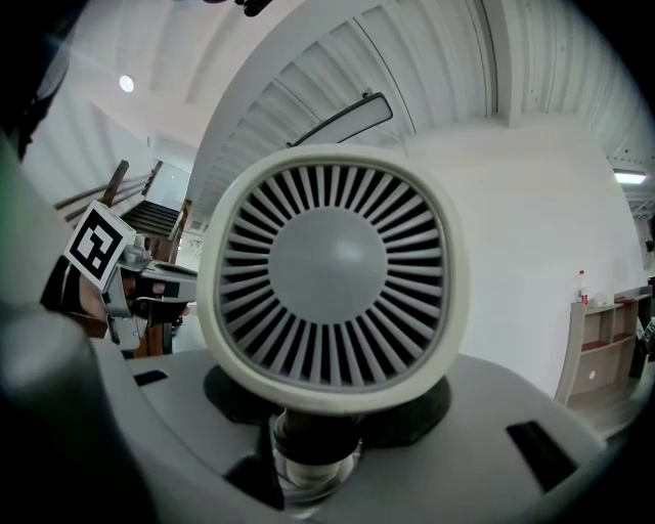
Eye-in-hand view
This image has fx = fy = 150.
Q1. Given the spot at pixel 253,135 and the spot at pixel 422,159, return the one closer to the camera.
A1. spot at pixel 422,159

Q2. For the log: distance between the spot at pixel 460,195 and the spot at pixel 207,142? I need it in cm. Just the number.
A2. 230.4

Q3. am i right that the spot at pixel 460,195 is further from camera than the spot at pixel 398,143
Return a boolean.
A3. False

